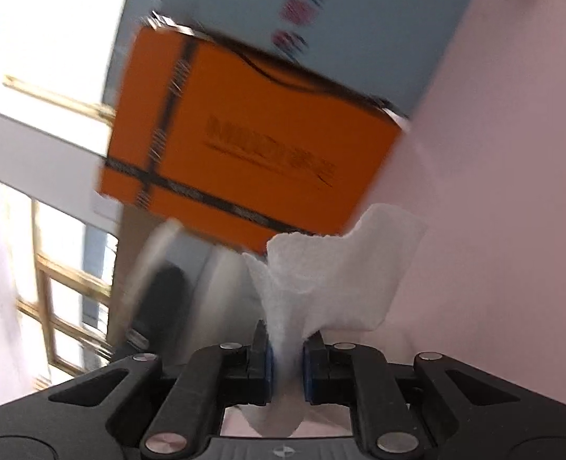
Comparing how far the container located at 214,283 and the spot at 542,292 are from the camera, the nearer is the spot at 542,292.
Between the white tissue located at 335,278 and the spot at 56,263, the one that comes first in depth is the white tissue located at 335,278.
The depth of the spot at 517,149 is 7.0 inches.
Of the spot at 439,160 and the spot at 561,6, the one with the larger depth is the spot at 439,160.
